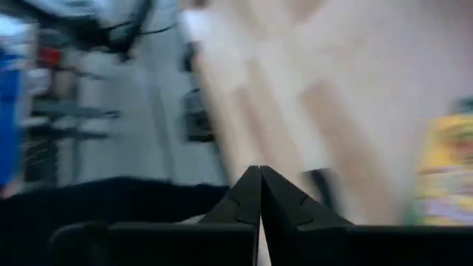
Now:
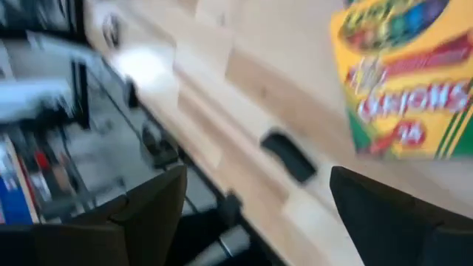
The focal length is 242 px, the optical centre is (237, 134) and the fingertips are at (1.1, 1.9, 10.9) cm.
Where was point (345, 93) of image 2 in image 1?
[412, 180]
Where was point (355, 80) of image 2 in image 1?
[432, 177]
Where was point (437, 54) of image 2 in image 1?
out of view
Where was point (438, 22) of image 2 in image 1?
out of view
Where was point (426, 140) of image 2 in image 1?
out of view
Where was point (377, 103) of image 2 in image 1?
[454, 211]
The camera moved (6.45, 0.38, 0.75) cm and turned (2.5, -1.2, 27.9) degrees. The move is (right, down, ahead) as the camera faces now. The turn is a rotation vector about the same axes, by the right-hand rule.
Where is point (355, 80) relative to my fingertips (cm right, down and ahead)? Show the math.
Same point in image 1: (432, 177)
Lens distortion: small
With the camera's turn undone = (432, 177) rotated by (-2.5, 1.2, -27.9) degrees = (440, 89)
Parallax in x = 440 - 355 = 85 px
Pixels from centre = 440 - 237 = 203 px
Depth = (focal length × move right - pixels from centre × move ahead) / parallax = (242 × 6.45 - 203 × 0.75) / 85 = (1560.9 - 152.25) / 85 = 1408.65 / 85 = 16.6 cm
Right of the camera = (x - centre x) × depth / focal length = (355 - 237) × 16.6 / 242 = 8.1 cm
Down from the camera = (y - centre y) × depth / focal length = (80 - 134) × 16.6 / 242 = -3.7 cm
Offset = (right, down, depth) - fingertips = (8.1, -3.7, 16.6) - (1.1, 1.9, 10.9) = (7.0, -5.6, 5.7) cm
Between the fingers? no
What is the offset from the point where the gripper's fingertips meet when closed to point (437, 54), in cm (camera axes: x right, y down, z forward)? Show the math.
Same point in image 1: out of view, so can't triangulate
Depth by eye ≈ 12.2 cm
Right of the camera = (x - centre x) × depth / focal length = (437 - 237) × 12.2 / 242 = 10.1 cm
Down from the camera = (y - centre y) × depth / focal length = (54 - 134) × 12.2 / 242 = -4.0 cm
Offset = (right, down, depth) - fingertips = (10.1, -4.0, 12.2) - (1.1, 1.9, 10.9) = (9.0, -5.9, 1.3) cm
Between the fingers? no
